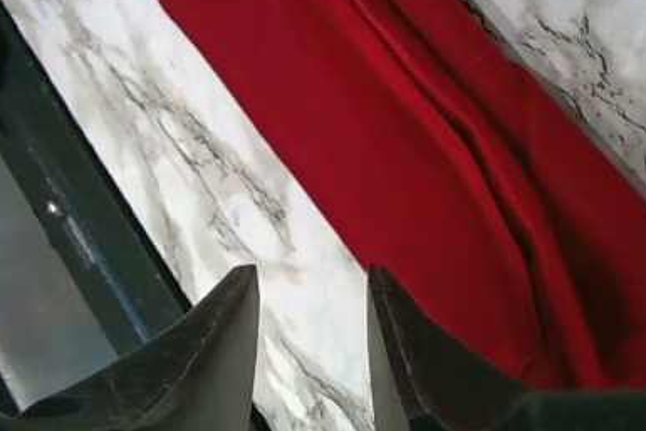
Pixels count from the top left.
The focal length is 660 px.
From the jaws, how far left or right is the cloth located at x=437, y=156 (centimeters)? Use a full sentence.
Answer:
The lateral move that lines the hand up with the cloth located at x=437, y=156 is 3 centimeters right.
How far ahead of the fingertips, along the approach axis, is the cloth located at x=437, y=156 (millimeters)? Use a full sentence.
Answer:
Along the tool axis, the cloth located at x=437, y=156 sits beyond the tool tip by 43 millimeters.
